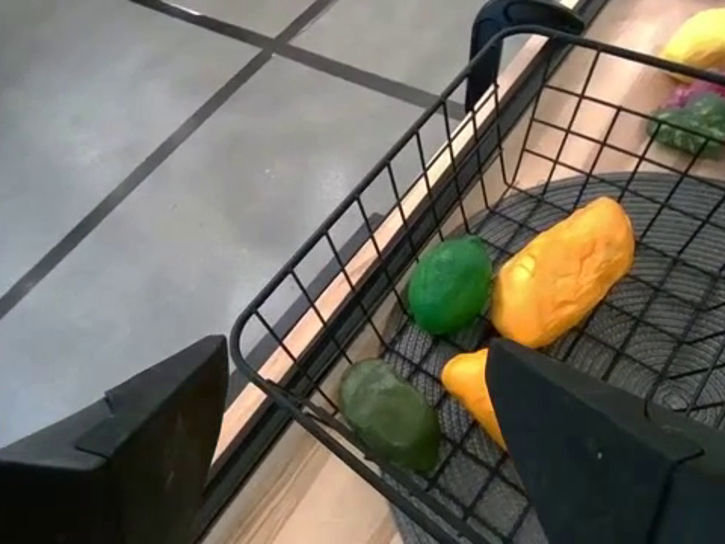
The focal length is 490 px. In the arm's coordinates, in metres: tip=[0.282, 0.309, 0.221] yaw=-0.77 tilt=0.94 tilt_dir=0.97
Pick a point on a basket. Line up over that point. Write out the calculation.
Basket: at (691, 334)
Spot straight below the gripper: (417, 492)
Offset right in the image ≈ 0.184 m
Offset up in the image ≈ 0.096 m
Image right, in the arm's axes = (cos(yaw), sin(yaw)) = (cos(-0.77), sin(-0.77)) = (0.718, -0.696)
Image up, in the arm's axes = (-sin(yaw), cos(yaw)) = (0.696, 0.718)
Move = offset right × image right + offset up × image up = 0.184 × (0.718, -0.696) + 0.096 × (0.696, 0.718) = (0.199, -0.059) m
Target = tip + move = (0.282, 0.309) + (0.199, -0.059) = (0.481, 0.250) m
Length of the move = √(0.199² + (-0.059)²) = 0.208 m
Lined up before the move (within 0.02 m)? 0.208 ≥ 0.02, so no
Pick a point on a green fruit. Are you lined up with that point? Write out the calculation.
Green fruit: at (449, 286)
Spot straight below the gripper: (417, 492)
Offset right in the image ≈ 0.033 m
Offset up in the image ≈ 0.123 m
Image right, in the arm's axes = (cos(yaw), sin(yaw)) = (cos(-0.77), sin(-0.77)) = (0.718, -0.696)
Image up, in the arm's axes = (-sin(yaw), cos(yaw)) = (0.696, 0.718)
Move = offset right × image right + offset up × image up = 0.033 × (0.718, -0.696) + 0.123 × (0.696, 0.718) = (0.109, 0.065) m
Target = tip + move = (0.282, 0.309) + (0.109, 0.065) = (0.391, 0.374) m
Length of the move = √(0.109² + 0.065²) = 0.127 m
Lined up (within 0.02 m)? 0.127 ≥ 0.02, so no
